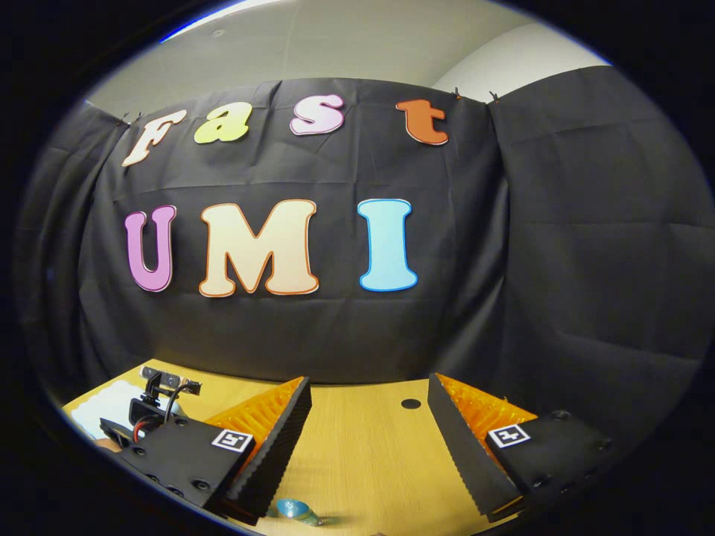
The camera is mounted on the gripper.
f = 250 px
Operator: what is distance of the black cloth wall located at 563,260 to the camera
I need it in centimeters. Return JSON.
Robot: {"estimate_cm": 52.7}
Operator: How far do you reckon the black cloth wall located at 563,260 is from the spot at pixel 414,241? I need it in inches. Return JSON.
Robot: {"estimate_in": 19.4}
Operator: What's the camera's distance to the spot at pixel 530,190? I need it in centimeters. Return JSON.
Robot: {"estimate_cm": 63.5}
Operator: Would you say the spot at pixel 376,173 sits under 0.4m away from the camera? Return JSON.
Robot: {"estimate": false}
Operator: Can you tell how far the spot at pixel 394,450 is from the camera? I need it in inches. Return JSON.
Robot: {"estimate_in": 15.3}
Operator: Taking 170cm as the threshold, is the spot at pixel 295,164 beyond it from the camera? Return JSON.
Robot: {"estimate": false}
